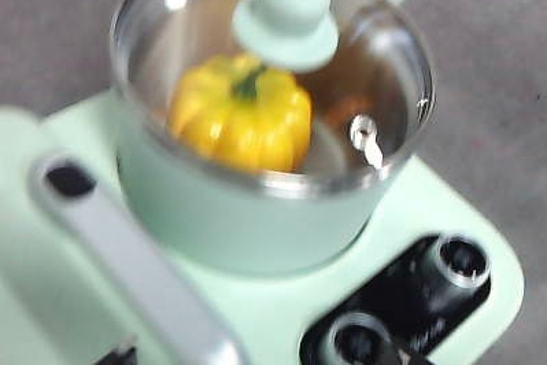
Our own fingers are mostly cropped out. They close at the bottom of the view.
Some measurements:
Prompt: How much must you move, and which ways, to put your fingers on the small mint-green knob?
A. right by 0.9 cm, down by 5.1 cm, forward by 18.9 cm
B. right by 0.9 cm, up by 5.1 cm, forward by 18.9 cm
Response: B

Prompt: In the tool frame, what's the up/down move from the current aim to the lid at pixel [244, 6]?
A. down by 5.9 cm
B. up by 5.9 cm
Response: B

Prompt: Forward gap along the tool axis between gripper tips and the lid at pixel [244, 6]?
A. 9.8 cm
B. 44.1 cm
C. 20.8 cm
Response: C

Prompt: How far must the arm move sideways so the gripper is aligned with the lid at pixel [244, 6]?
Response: Left by 1.0 cm

